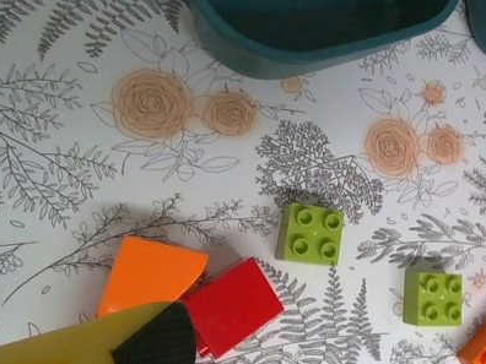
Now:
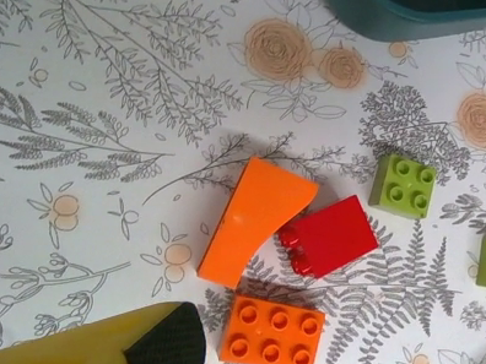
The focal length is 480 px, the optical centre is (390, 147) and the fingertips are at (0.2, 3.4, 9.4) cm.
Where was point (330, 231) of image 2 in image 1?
[231, 298]
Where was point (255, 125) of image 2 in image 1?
[135, 192]
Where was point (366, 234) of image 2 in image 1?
[269, 298]
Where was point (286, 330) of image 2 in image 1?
out of view
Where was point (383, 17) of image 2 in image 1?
[263, 62]
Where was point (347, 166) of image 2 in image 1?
[247, 220]
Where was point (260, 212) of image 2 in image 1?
[142, 295]
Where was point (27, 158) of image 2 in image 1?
out of view
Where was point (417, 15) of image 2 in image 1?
[300, 56]
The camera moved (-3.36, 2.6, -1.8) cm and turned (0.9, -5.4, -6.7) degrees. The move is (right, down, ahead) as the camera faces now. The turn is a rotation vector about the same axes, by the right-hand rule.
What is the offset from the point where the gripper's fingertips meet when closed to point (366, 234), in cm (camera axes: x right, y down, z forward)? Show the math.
In image 1: (269, 298)
Lens distortion: small
With the camera's turn undone = (269, 298) rotated by (-0.9, 5.4, 6.7) degrees = (299, 291)
Parallax in x = 299 - 366 = -67 px
Pixels from centre = 299 - 390 = -91 px
Depth = (focal length × move right - pixels from centre × move ahead) / parallax = (480 × (-3.36) - (-91) × (-1.8)) / (-67) = (-1612.8 - 163.8) / (-67) = -1776.6 / (-67) = 26.5 cm
Right of the camera = (x - centre x) × depth / focal length = (366 - 390) × 26.5 / 480 = -1.3 cm
Down from the camera = (y - centre y) × depth / focal length = (234 - 147) × 26.5 / 480 = 4.8 cm
From the fingertips = (right, down, depth) - fingertips = (-1.3, 4.8, 26.5) - (0.2, 3.4, 9.4) = (-1.5, 1.4, 17.1) cm
Between the fingers? no
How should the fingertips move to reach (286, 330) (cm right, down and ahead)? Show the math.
In image 1: out of view, so can't triangulate
Depth by eye ≈ 24.5 cm
Right of the camera = (x - centre x) × depth / focal length = (286 - 390) × 24.5 / 480 = -5.3 cm
Down from the camera = (y - centre y) × depth / focal length = (330 - 147) × 24.5 / 480 = 9.3 cm
From the fingertips = (right, down, depth) - fingertips = (-5.3, 9.3, 24.5) - (0.2, 3.4, 9.4) = (-5.5, 5.9, 15.1) cm
Between the fingers? no
